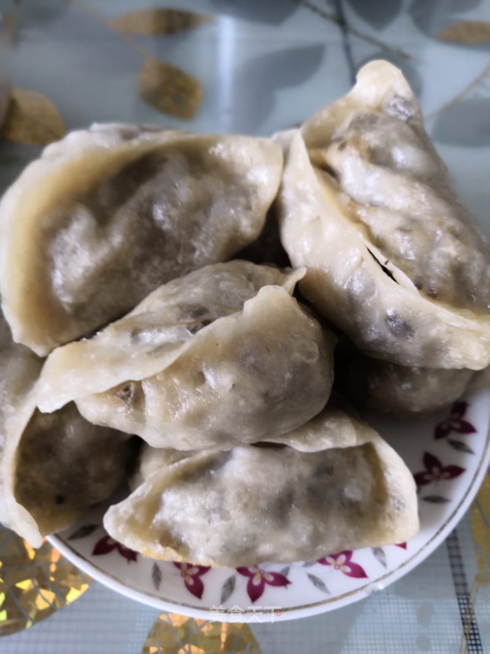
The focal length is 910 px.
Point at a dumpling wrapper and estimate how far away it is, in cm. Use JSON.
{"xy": [274, 501], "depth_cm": 27.6}
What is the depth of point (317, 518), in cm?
27.8
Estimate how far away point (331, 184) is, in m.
0.289
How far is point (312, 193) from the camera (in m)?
0.287
